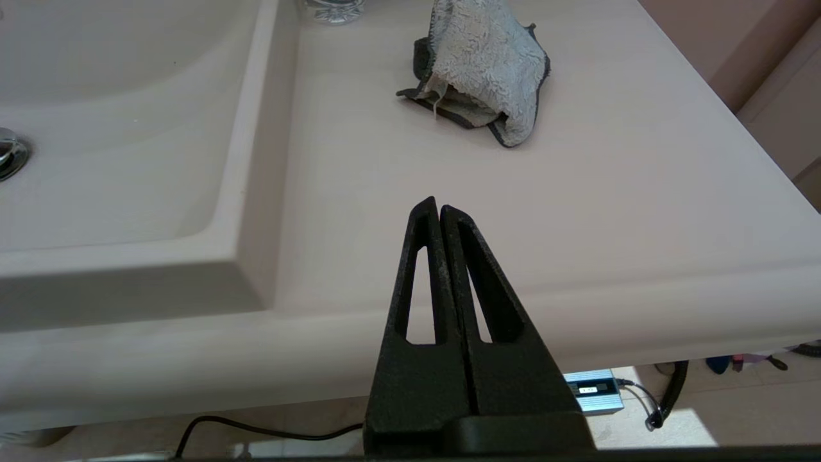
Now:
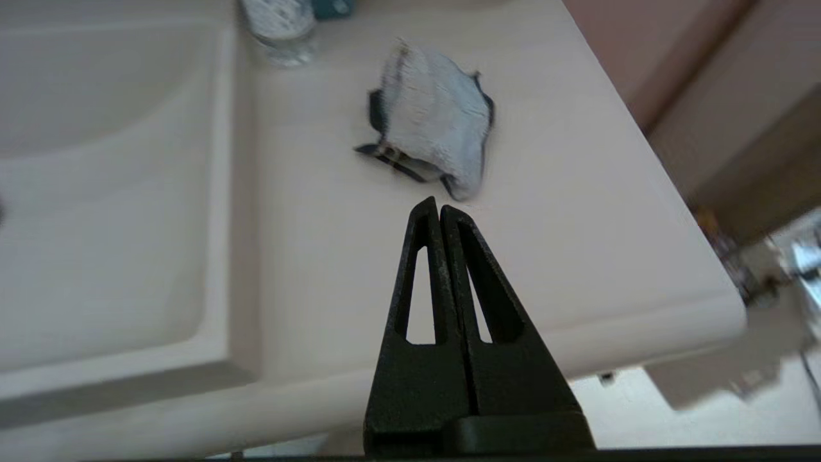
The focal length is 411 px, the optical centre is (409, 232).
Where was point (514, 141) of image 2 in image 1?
[572, 98]
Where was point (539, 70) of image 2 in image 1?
[599, 38]
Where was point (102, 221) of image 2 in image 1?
[132, 159]
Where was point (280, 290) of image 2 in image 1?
[303, 223]
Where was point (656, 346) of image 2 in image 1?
[752, 321]
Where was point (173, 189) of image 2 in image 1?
[206, 130]
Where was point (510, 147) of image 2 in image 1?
[568, 103]
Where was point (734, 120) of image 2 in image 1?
[817, 125]
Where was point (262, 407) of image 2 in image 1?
[268, 340]
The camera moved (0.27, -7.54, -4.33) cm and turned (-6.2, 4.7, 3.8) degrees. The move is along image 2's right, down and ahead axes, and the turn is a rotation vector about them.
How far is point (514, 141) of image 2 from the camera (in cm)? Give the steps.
In image 1: (572, 98)
Lens distortion: small
Without the rotation = (572, 98) rotated by (6.2, -4.7, -3.8) degrees = (529, 42)
Shift in y = 42 - 141 = -99 px
Pixels from centre = 42 - 232 = -190 px
Depth = (focal length · move down - pixels from centre · move ahead) / shift = (411 · (-7.54) - (-190) · (-4.33)) / (-99) = (-3098.94 - 822.7) / (-99) = -3921.64 / (-99) = 39.6 cm
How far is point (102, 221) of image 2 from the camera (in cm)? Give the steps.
In image 1: (132, 159)
Lens distortion: small
Without the rotation = (132, 159) rotated by (6.2, -4.7, -3.8) degrees = (66, 127)
Shift in y = 127 - 221 = -94 px
Pixels from centre = 127 - 232 = -105 px
Depth = (focal length · move down - pixels from centre · move ahead) / shift = (411 · (-7.54) - (-105) · (-4.33)) / (-94) = (-3098.94 - 454.65) / (-94) = -3553.59 / (-94) = 37.8 cm
